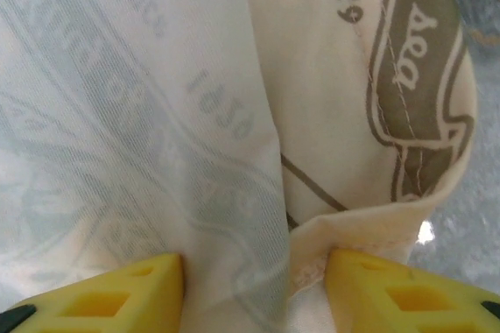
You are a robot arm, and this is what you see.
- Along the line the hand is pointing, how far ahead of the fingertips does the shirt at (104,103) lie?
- Roughly 1.5 cm
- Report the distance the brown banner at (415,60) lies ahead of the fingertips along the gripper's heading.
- Roughly 1.2 cm
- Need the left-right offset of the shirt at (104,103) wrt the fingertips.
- 4.0 cm to the left
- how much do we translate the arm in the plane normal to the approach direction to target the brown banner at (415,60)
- 3.7 cm to the right / 5.4 cm up
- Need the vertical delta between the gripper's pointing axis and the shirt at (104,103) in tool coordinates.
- 4.2 cm up
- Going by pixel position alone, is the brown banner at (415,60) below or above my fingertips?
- Above
